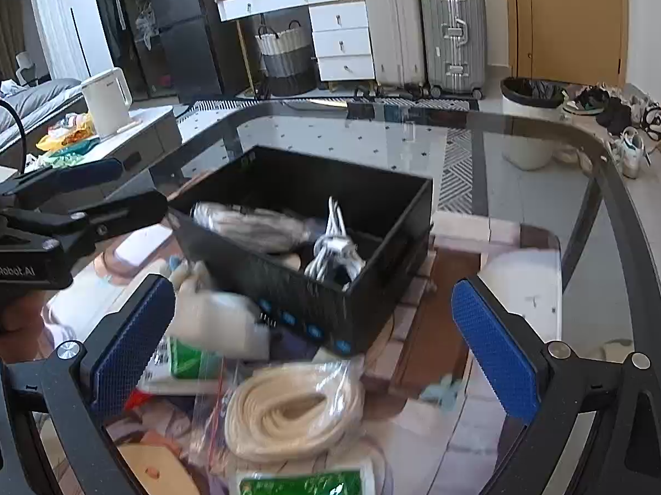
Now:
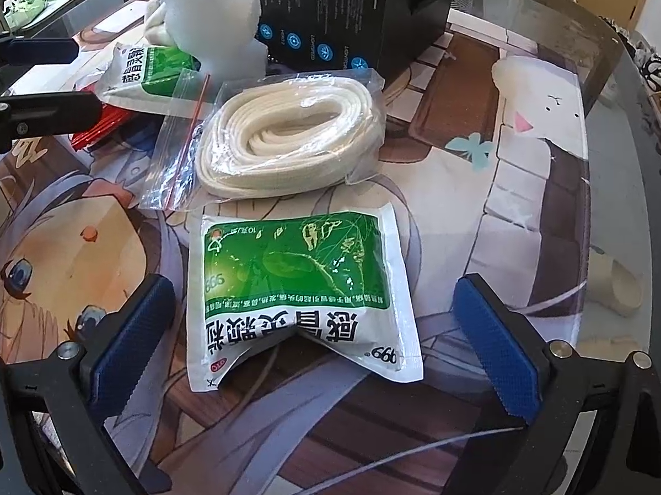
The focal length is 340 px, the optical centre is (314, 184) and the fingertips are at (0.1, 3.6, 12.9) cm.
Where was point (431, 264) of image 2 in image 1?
out of view
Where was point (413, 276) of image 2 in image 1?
out of view
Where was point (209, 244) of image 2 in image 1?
[243, 493]
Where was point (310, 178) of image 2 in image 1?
[308, 452]
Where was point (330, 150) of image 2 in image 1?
[321, 434]
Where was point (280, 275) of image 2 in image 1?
out of view
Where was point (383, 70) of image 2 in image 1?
[363, 346]
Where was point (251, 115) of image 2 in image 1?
[260, 402]
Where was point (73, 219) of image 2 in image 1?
[137, 459]
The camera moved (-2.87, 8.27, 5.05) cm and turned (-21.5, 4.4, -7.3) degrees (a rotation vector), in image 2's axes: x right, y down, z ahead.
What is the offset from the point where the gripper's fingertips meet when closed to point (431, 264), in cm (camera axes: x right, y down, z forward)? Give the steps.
Same point in image 1: out of view, so can't triangulate
Depth ≈ 12.3 cm
Right of the camera ≈ 4.5 cm
Down from the camera ≈ 3.1 cm
Offset = (right, down, depth) - fingertips = (4.5, 3.1, 12.3) - (0.1, 3.6, 12.9) = (4.4, -0.5, -0.6) cm
Would the fingertips close on that exact spot? maybe
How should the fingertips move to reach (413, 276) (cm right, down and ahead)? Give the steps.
Same point in image 1: out of view, so can't triangulate
Depth ≈ 12.1 cm
Right of the camera ≈ 3.7 cm
Down from the camera ≈ 3.4 cm
Offset = (right, down, depth) - fingertips = (3.7, 3.4, 12.1) - (0.1, 3.6, 12.9) = (3.6, -0.2, -0.8) cm
Would the fingertips close on that exact spot? maybe
